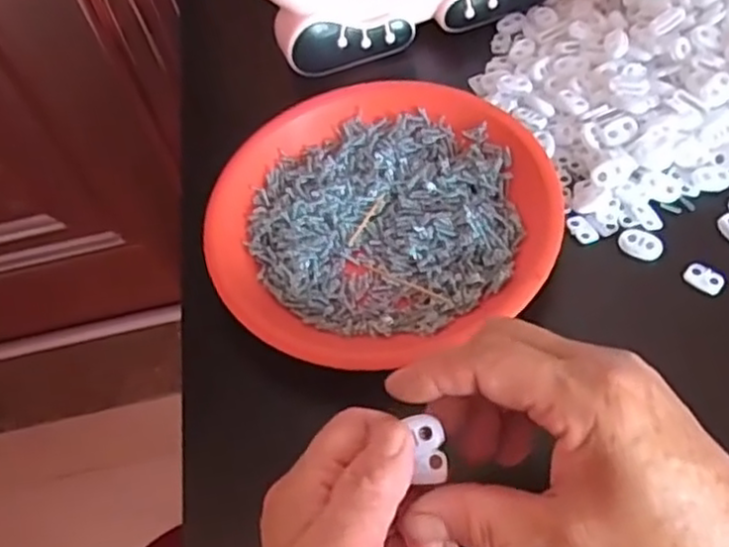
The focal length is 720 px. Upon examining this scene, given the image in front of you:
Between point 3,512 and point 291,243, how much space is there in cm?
123.4

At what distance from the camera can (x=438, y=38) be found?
0.512 meters

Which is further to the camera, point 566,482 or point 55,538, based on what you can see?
point 55,538

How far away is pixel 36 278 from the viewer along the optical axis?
116.6 centimetres

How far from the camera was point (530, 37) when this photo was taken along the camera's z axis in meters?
0.485

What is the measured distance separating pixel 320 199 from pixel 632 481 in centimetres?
25.1

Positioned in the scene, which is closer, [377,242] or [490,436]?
[490,436]

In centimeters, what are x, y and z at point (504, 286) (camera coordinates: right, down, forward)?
(7.2, 0.7, 37.1)

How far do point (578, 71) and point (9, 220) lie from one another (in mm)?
893

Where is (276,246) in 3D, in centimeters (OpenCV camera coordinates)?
(-5.0, -1.5, 40.9)

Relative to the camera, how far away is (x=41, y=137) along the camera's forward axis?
93.0 centimetres

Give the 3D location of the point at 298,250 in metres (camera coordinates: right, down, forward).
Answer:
(-0.037, -0.013, 0.404)

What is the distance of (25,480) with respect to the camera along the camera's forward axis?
138.4 centimetres

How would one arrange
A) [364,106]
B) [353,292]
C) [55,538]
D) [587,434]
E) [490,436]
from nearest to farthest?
[587,434] < [490,436] < [353,292] < [364,106] < [55,538]

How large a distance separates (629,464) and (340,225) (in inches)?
9.16

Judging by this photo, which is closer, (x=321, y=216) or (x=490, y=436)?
(x=490, y=436)

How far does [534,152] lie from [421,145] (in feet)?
0.233

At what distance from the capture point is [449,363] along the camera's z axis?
0.255m

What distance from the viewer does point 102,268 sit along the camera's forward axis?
3.830 ft

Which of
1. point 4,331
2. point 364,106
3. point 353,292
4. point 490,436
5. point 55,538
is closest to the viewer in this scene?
point 490,436

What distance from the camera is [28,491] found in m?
1.382

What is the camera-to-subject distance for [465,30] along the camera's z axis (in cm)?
49.8

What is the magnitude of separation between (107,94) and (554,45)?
623mm
